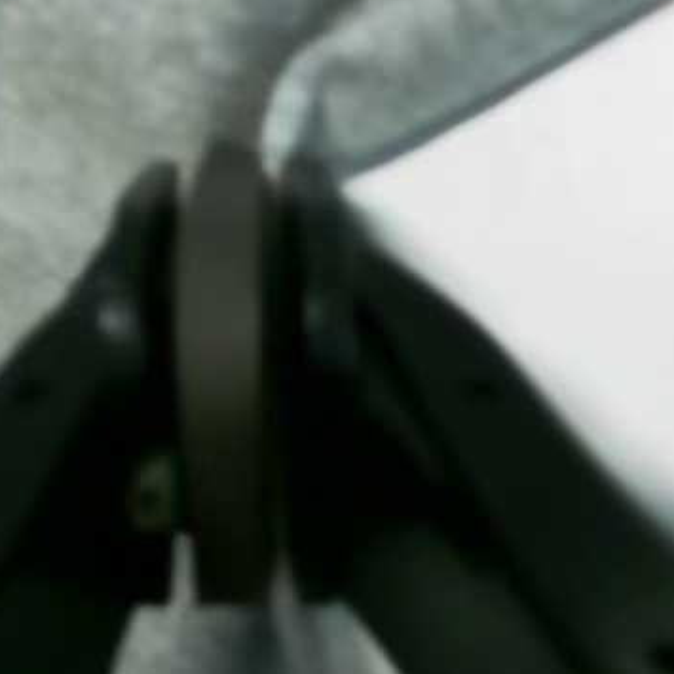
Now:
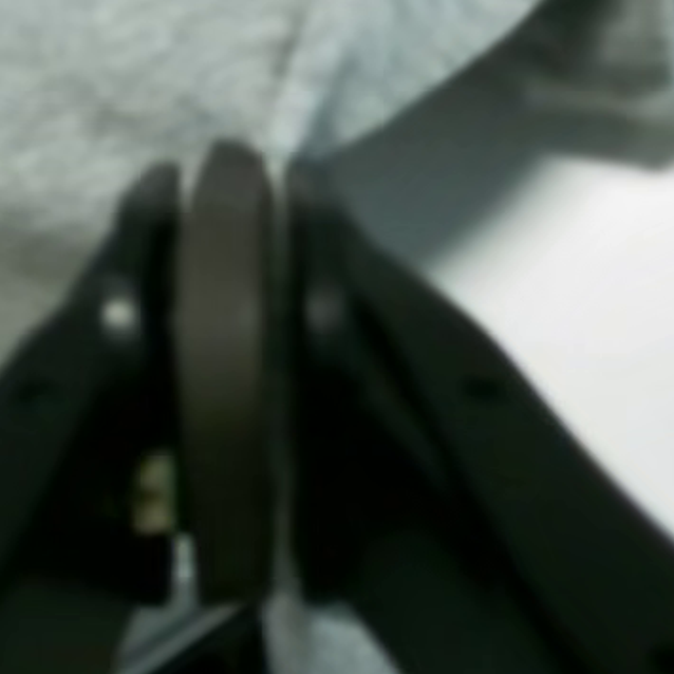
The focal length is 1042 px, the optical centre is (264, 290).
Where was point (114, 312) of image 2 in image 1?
on the gripper
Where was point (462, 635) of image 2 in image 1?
on the gripper
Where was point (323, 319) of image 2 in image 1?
on the gripper
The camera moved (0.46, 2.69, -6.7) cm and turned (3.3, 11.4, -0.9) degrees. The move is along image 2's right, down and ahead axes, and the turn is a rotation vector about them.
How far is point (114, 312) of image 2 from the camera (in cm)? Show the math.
Match in image 1: it moves with the camera, so can't triangulate
Depth ≈ 9.2 cm
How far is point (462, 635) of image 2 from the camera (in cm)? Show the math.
Match in image 1: it moves with the camera, so can't triangulate
Depth ≈ 7.5 cm
